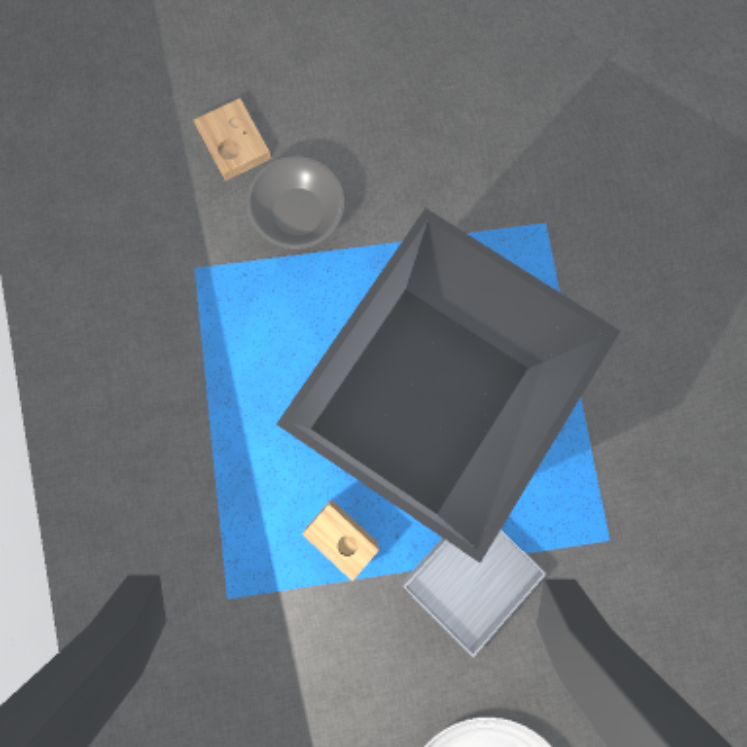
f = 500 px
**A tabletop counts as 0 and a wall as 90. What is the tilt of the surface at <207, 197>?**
0 degrees.

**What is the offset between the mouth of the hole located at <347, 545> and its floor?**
1.0 cm.

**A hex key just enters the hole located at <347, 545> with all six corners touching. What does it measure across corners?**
2.1 cm.

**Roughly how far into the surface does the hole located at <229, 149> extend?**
1.0 cm.

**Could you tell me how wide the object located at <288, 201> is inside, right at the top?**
10.6 cm.

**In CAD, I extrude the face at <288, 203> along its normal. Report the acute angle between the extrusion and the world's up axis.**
1 degree.

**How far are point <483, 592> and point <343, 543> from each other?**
17.0 cm.

